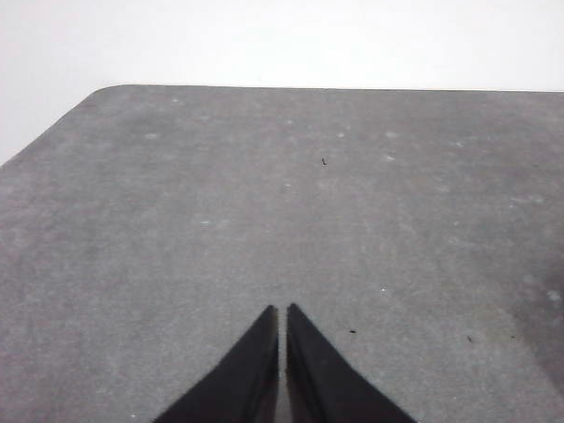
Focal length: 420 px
Seen from the camera, the grey table at (258, 197) lies at a depth of 41.2 centimeters.
The depth of point (247, 101) is 65.4 centimeters.
The distance separating point (97, 385) and the grey table at (258, 197) is roughly 22.3 centimeters.
Ranking point (433, 403) and point (199, 231) by depth, the farther comes out as point (199, 231).
The depth of point (461, 145) is 52.3 centimeters.
Between point (97, 385) and point (98, 168), the one that comes first in depth is point (97, 385).
The direct distance between point (98, 168) and point (242, 213) works out to 18.1 centimeters.
